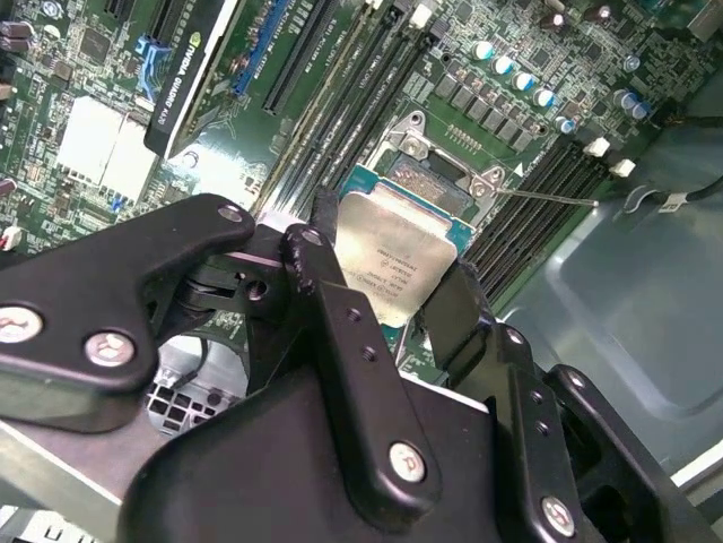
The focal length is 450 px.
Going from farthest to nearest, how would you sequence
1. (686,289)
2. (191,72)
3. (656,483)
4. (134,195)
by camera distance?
(134,195) → (686,289) → (191,72) → (656,483)

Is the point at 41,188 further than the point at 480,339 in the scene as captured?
Yes

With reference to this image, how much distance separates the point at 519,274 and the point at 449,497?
236mm

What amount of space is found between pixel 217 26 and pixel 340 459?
0.151 m

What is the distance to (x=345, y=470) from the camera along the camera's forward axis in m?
0.062

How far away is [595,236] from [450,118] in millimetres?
112

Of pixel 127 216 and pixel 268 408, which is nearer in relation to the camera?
pixel 268 408

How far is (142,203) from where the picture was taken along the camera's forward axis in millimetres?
257

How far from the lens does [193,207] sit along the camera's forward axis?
9.8cm

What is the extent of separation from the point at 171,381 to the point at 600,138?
0.323 m

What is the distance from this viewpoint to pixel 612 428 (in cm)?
10.0

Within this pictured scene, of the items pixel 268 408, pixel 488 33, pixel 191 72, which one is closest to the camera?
pixel 268 408

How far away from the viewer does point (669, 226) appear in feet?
0.720

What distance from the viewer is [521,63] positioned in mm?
228

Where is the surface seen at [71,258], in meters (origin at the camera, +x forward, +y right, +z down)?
(0.069, -0.045, -0.002)

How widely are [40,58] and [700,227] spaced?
1.074ft

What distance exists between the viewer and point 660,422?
0.174 meters

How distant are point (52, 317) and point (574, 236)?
27.7 cm

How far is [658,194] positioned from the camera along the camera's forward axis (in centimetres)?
23.0

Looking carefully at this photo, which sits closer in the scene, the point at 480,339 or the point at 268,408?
the point at 268,408

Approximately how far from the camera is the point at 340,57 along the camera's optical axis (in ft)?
0.731

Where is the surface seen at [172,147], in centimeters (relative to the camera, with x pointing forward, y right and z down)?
(17.6, -7.4, -4.8)

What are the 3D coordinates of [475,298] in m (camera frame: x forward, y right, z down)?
(0.131, 0.034, 0.008)
